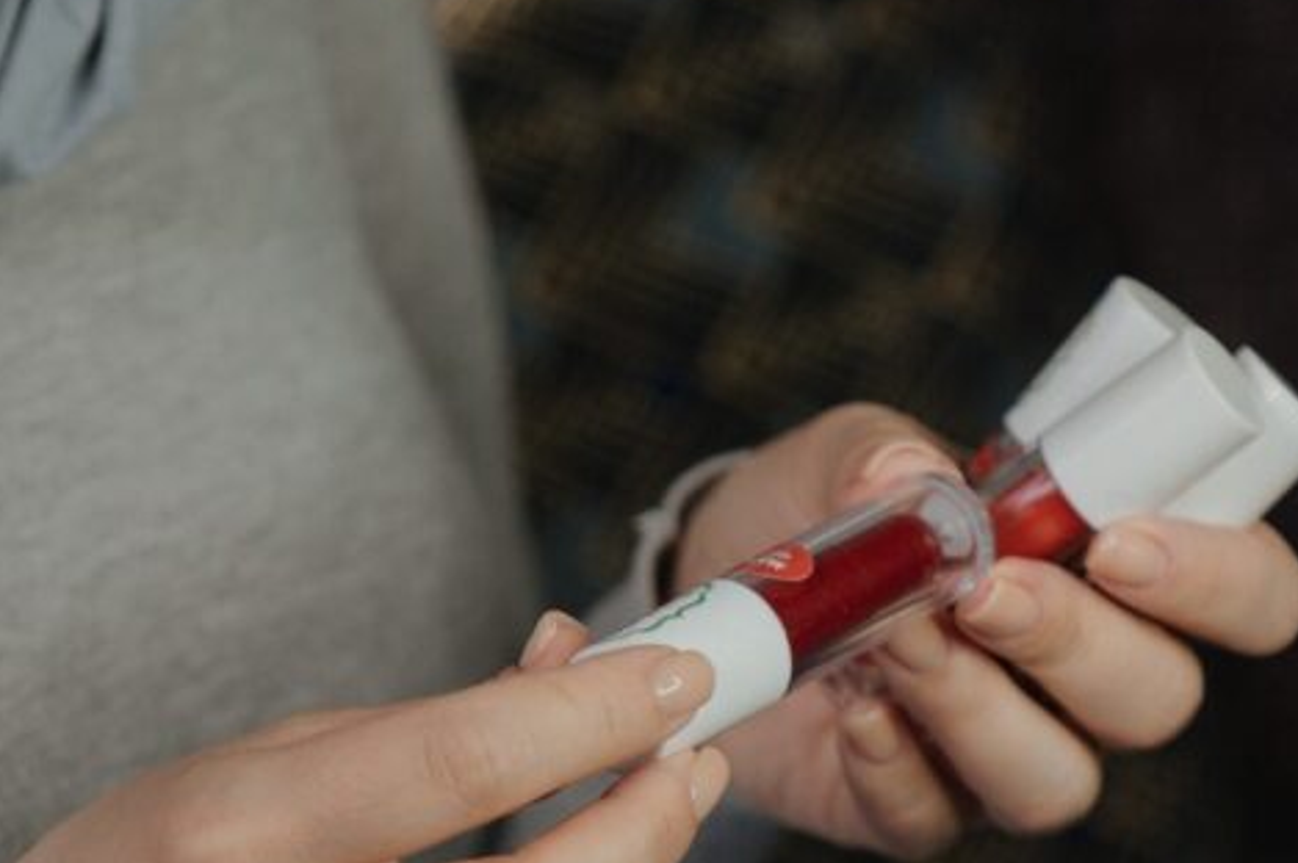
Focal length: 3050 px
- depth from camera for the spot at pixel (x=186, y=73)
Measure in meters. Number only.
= 0.691
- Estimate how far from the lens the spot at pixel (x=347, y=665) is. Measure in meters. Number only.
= 0.678
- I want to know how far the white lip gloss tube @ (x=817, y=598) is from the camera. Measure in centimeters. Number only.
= 53.9
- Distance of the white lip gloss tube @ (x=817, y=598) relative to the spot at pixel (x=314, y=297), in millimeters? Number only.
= 189
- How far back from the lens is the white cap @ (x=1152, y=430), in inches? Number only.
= 21.2
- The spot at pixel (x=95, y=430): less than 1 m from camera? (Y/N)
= Y
